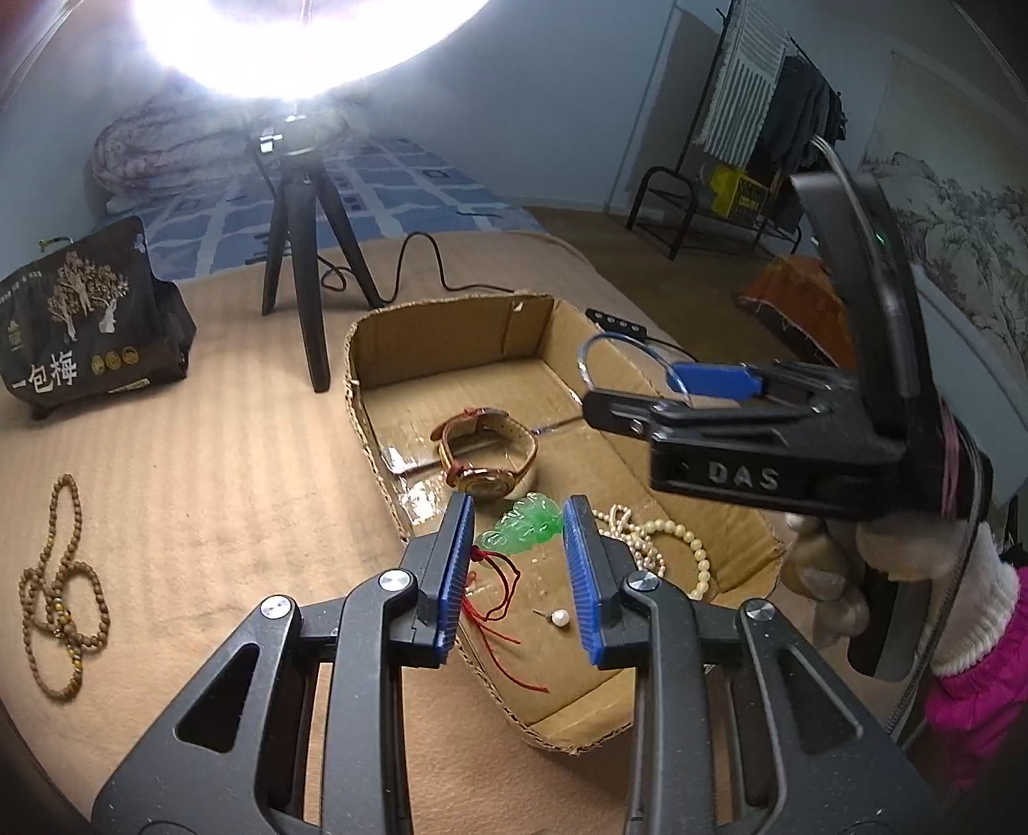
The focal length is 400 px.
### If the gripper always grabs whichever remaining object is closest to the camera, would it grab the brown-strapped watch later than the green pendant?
yes

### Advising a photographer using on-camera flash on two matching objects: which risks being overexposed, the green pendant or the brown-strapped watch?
the green pendant

